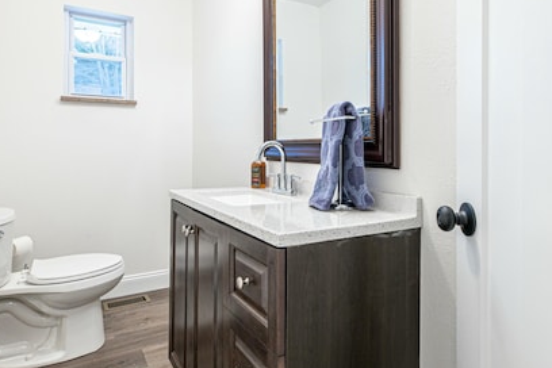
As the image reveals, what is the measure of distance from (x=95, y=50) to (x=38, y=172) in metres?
0.98

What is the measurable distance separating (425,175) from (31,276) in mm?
1952

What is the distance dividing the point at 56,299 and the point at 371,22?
198cm

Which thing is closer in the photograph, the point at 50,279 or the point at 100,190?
the point at 50,279

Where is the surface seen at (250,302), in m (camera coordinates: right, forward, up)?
(-0.07, 0.99, -0.31)

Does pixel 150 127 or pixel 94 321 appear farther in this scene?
pixel 150 127

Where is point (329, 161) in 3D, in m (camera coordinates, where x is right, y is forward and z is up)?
(0.18, 1.19, 0.08)

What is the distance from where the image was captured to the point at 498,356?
0.78m

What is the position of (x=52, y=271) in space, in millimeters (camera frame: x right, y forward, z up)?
(-1204, 1917, -457)

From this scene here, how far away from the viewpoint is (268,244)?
881 mm

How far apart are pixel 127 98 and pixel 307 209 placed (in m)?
2.05

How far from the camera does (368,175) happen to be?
1272 mm

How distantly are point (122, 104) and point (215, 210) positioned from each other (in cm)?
186

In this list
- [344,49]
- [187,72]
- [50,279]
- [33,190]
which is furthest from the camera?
[187,72]

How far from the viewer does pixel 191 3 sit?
2.81 meters

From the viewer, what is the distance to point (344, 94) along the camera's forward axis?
1.35 meters

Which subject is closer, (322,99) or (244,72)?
(322,99)

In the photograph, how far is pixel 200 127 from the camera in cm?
275

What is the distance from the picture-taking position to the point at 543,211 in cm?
62

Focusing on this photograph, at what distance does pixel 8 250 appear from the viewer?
187cm

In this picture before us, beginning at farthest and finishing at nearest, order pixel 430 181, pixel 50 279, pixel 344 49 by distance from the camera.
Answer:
pixel 50 279
pixel 344 49
pixel 430 181

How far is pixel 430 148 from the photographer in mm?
1038

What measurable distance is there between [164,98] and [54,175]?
967 millimetres
